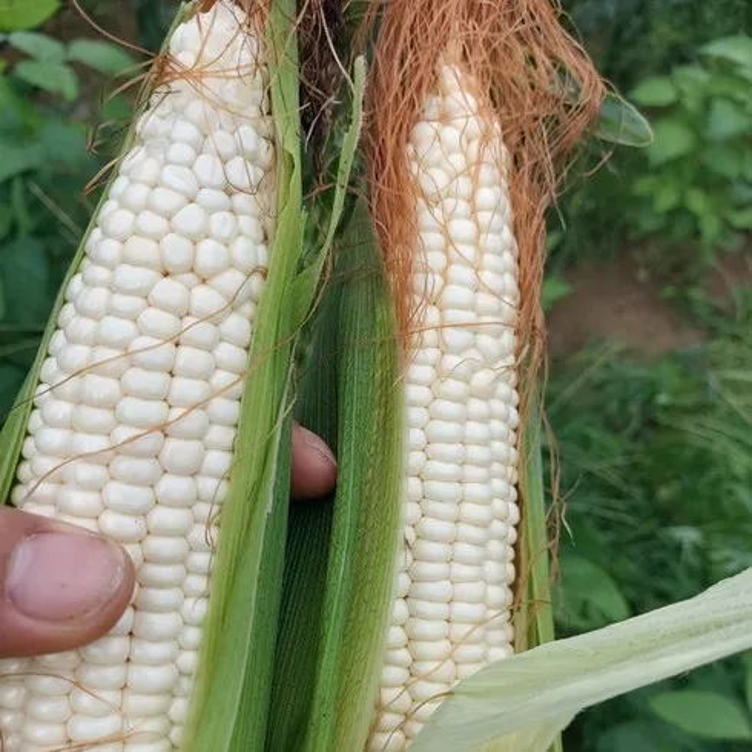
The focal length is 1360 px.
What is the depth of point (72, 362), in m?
0.286
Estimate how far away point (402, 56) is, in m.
0.334
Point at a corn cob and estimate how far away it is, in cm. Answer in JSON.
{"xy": [458, 418], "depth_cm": 32.0}
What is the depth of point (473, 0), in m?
0.337
